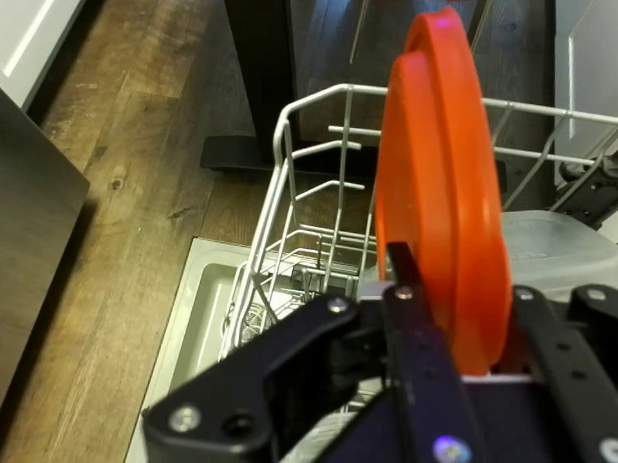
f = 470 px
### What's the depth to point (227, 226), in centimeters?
106.7

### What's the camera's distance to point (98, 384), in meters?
0.950

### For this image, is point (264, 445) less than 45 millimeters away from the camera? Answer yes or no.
no

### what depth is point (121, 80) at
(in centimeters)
121.9

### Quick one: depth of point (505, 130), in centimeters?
113.9

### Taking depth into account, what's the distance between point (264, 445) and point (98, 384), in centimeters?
98.7

